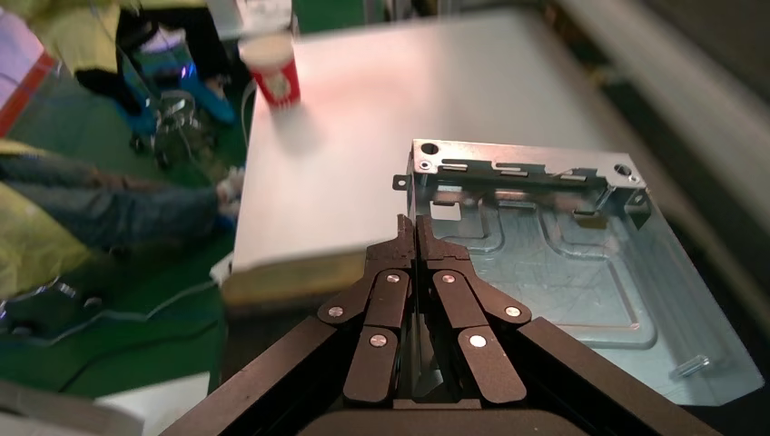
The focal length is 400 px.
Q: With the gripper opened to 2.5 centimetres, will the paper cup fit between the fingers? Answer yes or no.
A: No.
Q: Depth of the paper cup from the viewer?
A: 55.7 centimetres.
